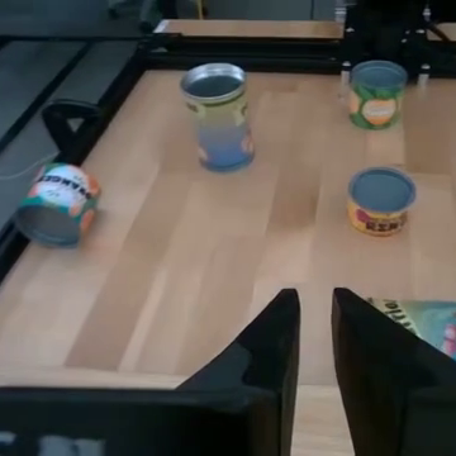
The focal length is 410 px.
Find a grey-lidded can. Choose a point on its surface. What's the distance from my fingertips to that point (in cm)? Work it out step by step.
Where the fingertips would meet: pixel (312, 303), depth ≈ 11.0 cm
Grey-lidded can: pixel (376, 75), depth ≈ 49.4 cm
Ahead = object depth − fingertip depth = 49.4 − 11.0 = 38.4 cm
Right of the fingertips ≈ 11.3 cm
Down from the fingertips ≈ -20.8 cm
Straight-line distance = √(ahead² + right² + down²) = √(38.4² + 11.3² + (-20.8)²) = 45.1 cm
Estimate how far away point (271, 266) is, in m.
0.384
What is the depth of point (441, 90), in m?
0.555
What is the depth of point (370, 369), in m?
0.073
